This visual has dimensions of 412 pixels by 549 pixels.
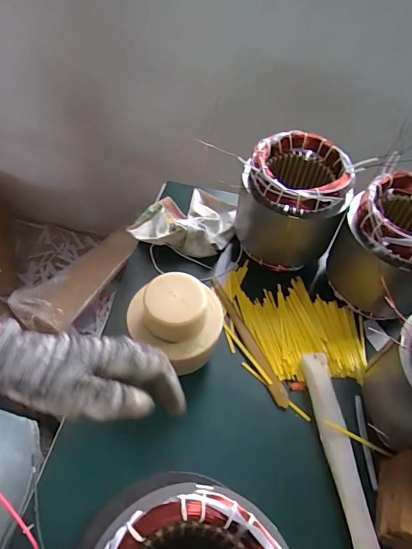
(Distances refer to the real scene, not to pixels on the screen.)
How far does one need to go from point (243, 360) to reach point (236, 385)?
3.5 centimetres

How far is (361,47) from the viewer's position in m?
1.156

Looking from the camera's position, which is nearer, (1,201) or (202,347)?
(202,347)

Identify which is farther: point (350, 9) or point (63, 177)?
point (63, 177)

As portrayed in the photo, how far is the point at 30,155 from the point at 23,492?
1.259 metres

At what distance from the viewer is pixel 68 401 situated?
265 mm

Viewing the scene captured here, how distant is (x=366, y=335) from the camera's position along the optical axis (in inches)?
22.63

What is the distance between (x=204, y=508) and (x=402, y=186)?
1.562 ft

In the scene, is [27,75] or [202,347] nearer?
[202,347]

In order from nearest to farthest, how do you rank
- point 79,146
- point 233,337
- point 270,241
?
point 233,337 → point 270,241 → point 79,146

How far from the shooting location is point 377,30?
41.92 inches

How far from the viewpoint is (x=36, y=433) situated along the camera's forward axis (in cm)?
56.1

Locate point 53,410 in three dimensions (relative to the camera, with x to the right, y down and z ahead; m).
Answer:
(-0.104, 0.093, 0.267)

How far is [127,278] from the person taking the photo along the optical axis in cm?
61.8

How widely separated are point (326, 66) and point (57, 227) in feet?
3.785

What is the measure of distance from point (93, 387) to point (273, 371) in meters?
0.300

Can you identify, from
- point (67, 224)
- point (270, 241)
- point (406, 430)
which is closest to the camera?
point (406, 430)

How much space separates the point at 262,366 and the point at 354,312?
0.173 m

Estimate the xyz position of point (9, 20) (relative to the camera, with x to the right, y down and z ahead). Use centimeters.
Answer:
(-54.9, -71.1, 109.5)

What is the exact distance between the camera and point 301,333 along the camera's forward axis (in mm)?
548

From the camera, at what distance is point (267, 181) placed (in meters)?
0.519

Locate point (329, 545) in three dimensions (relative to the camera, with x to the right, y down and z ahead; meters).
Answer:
(0.133, 0.292, 0.421)

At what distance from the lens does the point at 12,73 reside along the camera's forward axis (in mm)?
1247
